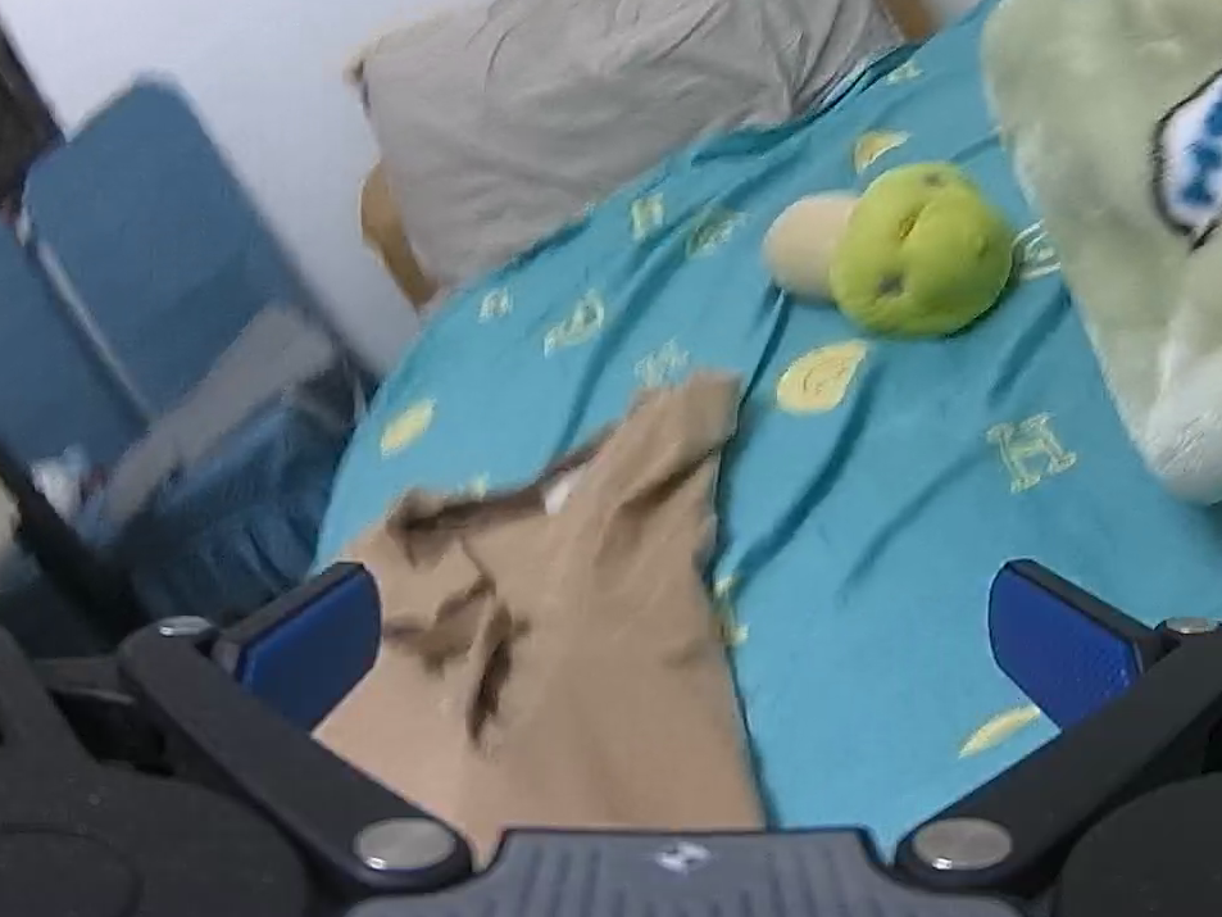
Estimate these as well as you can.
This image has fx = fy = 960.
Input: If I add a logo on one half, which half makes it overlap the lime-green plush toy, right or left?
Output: Right
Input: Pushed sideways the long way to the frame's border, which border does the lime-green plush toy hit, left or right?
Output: Left
